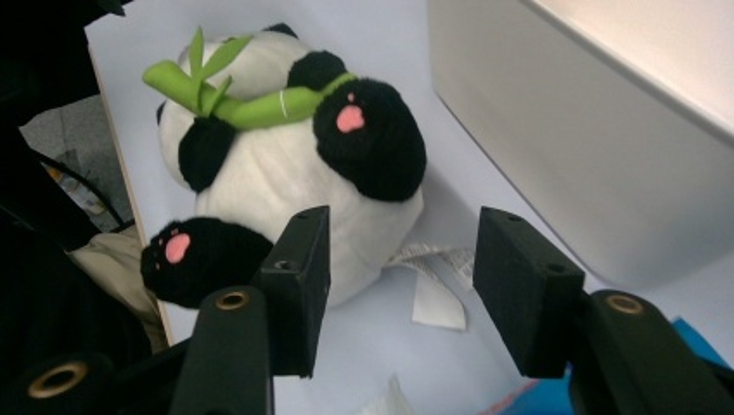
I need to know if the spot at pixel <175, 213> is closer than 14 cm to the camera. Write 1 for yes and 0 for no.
0
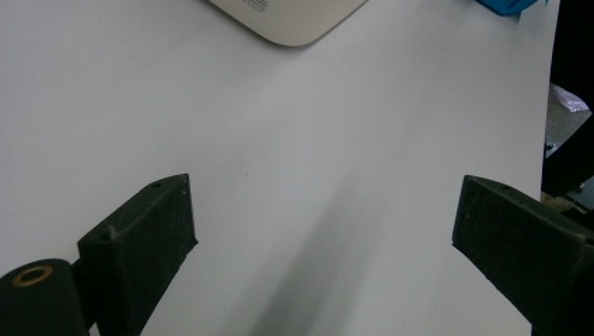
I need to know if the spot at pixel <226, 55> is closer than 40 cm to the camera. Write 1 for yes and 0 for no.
1
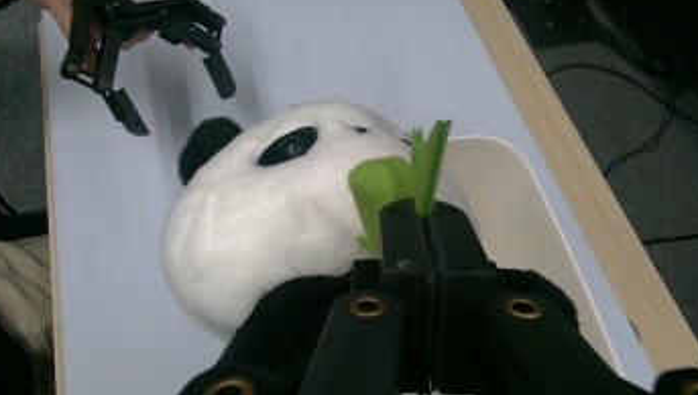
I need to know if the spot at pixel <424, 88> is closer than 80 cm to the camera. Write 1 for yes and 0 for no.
1
